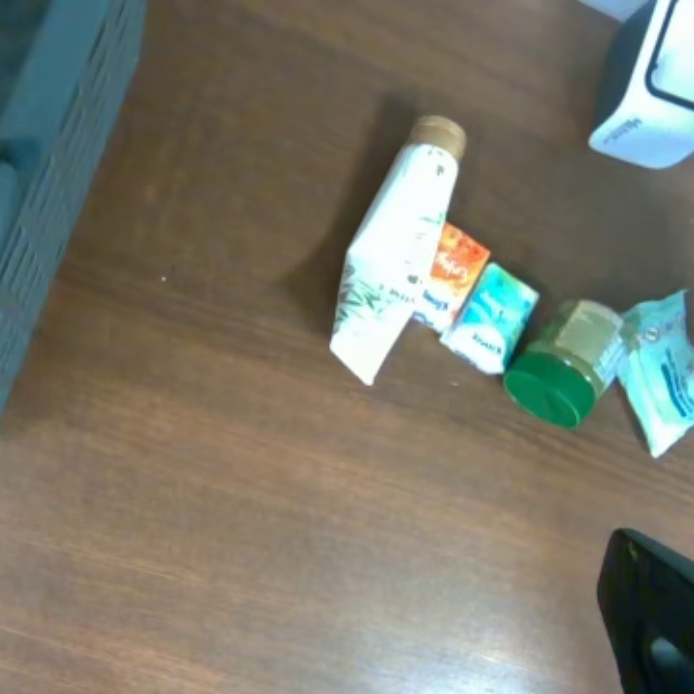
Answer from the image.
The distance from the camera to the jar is 45.9 cm.
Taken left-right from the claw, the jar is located 19.4 cm to the right.
